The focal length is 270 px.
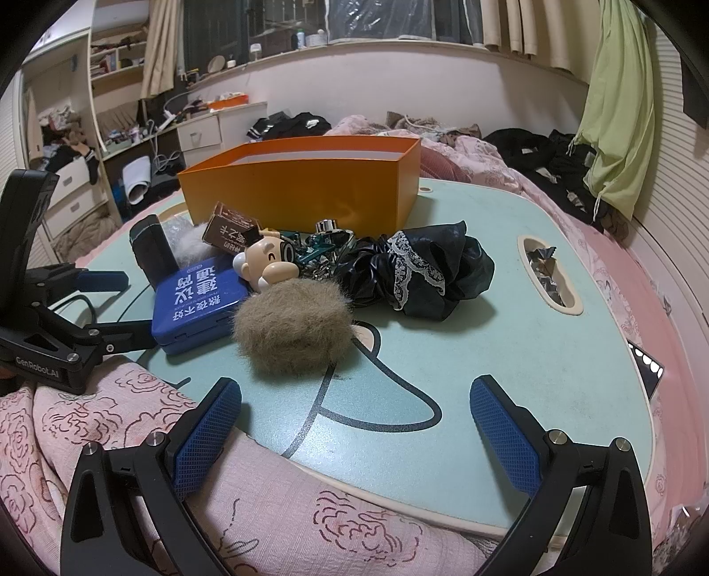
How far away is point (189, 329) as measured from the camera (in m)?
0.128

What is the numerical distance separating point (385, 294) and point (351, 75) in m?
1.453

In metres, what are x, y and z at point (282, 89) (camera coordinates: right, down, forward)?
(-0.411, -1.218, 1.177)

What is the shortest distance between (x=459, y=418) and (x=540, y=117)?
1.443 metres

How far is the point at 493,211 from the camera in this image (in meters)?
0.262

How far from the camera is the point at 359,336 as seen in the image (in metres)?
0.143

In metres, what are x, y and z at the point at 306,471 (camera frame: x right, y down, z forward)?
(-0.018, 0.065, 0.090)

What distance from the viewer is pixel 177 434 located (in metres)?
0.063

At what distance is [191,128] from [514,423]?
1715 millimetres

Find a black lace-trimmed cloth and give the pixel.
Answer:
(425, 270)

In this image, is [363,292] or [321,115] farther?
[321,115]

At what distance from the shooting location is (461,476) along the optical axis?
3.38 inches

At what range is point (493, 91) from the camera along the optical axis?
0.863 metres

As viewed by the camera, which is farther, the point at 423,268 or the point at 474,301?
the point at 474,301

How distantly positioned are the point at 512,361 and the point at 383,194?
139 millimetres

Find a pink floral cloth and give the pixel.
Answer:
[111,420]

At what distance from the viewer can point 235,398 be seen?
0.101 m

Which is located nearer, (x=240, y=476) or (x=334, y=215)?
(x=240, y=476)

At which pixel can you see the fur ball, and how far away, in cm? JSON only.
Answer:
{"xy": [292, 332], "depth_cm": 11.3}

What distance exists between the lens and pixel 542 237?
222 millimetres
